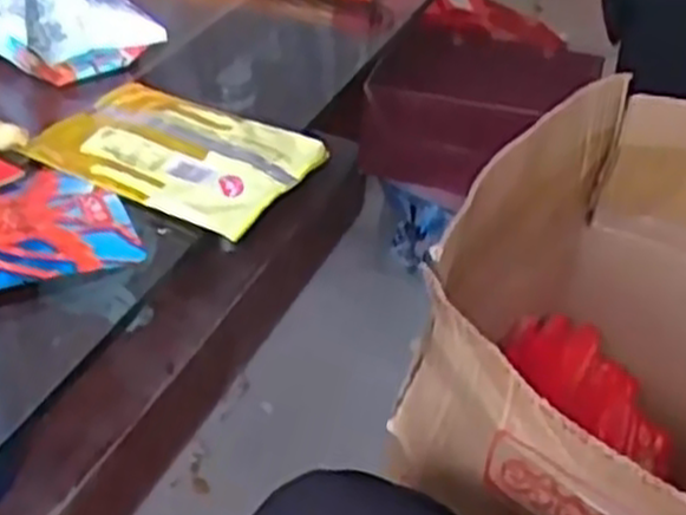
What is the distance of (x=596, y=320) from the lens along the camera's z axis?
33.72 inches

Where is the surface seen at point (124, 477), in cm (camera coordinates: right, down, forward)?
(-21.0, 21.2, 86.5)

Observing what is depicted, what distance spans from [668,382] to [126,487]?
20.21 inches

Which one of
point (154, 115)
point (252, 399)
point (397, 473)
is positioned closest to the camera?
point (154, 115)

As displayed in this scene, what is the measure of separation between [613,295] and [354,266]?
0.325 metres

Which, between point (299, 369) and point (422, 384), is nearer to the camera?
point (422, 384)

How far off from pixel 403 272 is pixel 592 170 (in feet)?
1.195

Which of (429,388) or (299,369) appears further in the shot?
(299,369)

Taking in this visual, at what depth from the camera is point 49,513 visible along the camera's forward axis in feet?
2.433

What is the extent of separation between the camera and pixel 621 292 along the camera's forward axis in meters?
0.838

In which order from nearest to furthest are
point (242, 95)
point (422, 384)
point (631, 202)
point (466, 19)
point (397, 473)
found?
1. point (422, 384)
2. point (397, 473)
3. point (631, 202)
4. point (242, 95)
5. point (466, 19)

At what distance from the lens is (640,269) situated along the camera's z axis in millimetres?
821

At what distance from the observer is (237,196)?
49.5 centimetres

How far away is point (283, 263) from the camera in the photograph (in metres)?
0.943

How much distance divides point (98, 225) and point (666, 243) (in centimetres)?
52.4

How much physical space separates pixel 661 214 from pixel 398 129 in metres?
0.307

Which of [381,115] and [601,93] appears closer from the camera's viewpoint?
[601,93]

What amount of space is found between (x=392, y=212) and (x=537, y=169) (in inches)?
14.24

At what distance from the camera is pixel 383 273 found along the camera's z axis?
110.1cm

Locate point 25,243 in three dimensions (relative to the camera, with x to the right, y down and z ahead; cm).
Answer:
(-15.7, -0.7, 44.7)

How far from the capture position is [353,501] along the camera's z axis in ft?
1.426

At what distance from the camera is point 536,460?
517 millimetres

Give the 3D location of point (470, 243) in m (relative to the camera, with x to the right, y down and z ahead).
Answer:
(0.094, -0.010, 0.675)
